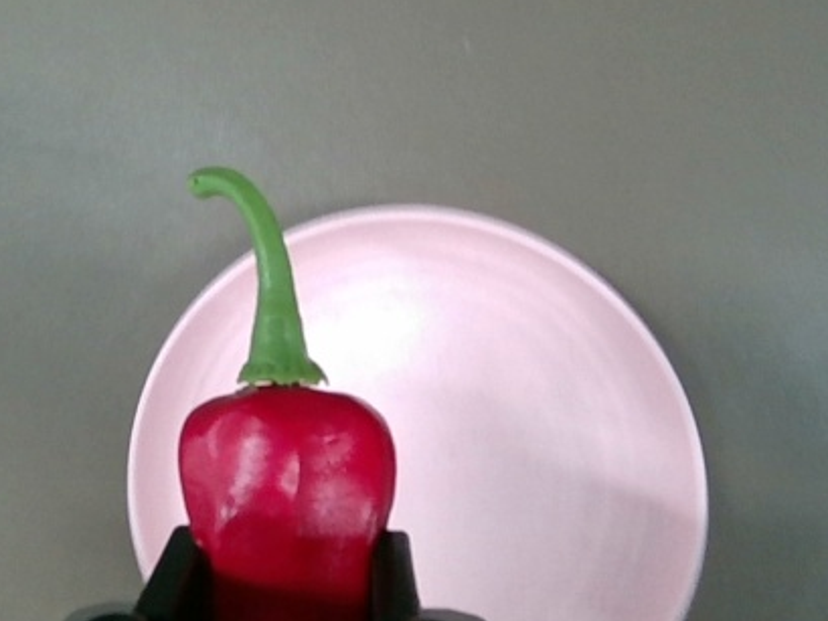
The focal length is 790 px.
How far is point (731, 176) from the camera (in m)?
0.272
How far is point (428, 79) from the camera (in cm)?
28.4
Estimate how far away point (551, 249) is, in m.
0.256
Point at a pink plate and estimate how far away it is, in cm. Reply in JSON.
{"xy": [549, 500], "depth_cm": 28.0}
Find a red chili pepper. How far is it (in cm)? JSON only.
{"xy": [284, 460], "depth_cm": 14.1}
